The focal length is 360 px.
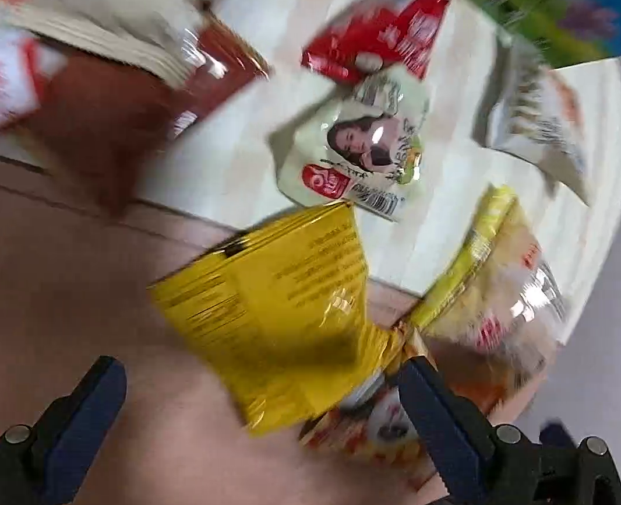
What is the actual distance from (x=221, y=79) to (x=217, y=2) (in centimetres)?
3.0

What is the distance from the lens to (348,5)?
0.373ft

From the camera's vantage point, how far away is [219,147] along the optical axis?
110 mm

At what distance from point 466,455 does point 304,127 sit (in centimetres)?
11.0

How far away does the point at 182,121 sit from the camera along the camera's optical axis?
0.103 m

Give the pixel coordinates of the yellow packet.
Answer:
[282,304]

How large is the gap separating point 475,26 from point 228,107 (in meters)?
0.130

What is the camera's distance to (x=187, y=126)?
10.4cm

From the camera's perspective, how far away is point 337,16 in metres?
0.113

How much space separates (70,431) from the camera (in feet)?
0.198

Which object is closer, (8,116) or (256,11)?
(8,116)

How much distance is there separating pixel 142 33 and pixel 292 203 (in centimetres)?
7.9

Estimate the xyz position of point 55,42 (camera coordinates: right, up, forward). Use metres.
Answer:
(-0.080, 0.070, 0.079)

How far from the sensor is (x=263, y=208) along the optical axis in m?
0.122

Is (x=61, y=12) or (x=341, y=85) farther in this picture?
(x=341, y=85)

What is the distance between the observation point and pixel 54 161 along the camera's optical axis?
0.091 m

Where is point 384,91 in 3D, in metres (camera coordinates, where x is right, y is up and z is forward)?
(0.028, 0.058, 0.120)
